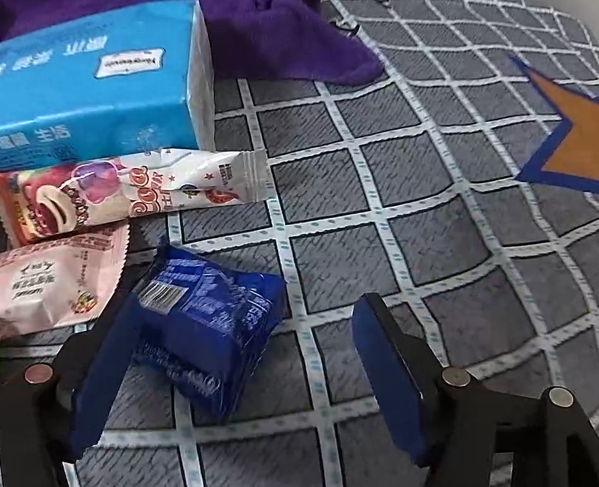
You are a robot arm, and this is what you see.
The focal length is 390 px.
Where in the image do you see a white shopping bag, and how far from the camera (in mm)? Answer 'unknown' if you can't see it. unknown
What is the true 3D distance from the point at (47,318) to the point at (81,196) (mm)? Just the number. 49
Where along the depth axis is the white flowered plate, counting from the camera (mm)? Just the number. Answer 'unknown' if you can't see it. unknown
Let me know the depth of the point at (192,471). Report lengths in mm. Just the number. 104
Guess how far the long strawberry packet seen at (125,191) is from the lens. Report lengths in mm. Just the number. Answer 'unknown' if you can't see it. 137
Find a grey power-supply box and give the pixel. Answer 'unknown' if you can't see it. unknown
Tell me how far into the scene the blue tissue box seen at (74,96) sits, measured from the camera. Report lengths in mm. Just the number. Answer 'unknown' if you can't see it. 121
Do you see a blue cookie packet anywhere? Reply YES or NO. YES
